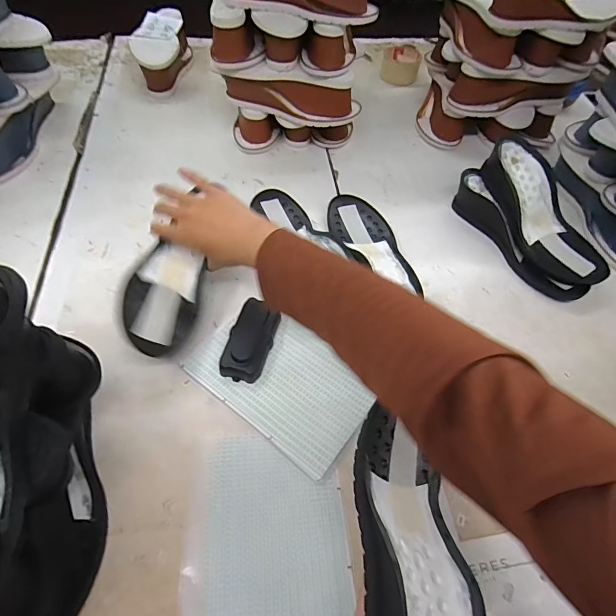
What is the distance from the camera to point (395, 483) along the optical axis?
349 mm

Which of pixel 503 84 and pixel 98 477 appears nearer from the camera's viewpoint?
pixel 98 477

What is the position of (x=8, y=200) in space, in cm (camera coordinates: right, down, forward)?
(-46.1, -16.5, 61.1)

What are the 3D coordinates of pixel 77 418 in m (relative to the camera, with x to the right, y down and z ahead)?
(-0.218, 0.104, 0.375)

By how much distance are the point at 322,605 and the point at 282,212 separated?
0.501m

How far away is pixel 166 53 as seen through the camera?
758 mm

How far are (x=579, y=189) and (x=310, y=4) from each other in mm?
517

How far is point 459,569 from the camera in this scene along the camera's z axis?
302 millimetres

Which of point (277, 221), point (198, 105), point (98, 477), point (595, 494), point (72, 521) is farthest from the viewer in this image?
point (198, 105)

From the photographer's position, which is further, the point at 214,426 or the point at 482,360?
the point at 214,426

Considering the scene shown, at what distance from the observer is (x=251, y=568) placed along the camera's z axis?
367 millimetres

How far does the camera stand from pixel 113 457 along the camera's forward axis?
0.410 metres

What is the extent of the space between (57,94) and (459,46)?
0.769 m

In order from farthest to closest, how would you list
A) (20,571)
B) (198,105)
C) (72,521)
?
(198,105) → (72,521) → (20,571)

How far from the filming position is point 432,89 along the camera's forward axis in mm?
823

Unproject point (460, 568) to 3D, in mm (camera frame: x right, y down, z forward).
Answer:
(116, 198, 302)

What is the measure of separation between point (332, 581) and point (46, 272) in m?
0.508

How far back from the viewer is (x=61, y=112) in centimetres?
74.6

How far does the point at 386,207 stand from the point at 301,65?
0.869ft

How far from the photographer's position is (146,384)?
459 mm

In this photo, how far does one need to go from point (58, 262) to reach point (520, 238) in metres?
0.663

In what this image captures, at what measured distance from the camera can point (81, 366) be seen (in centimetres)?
36.7
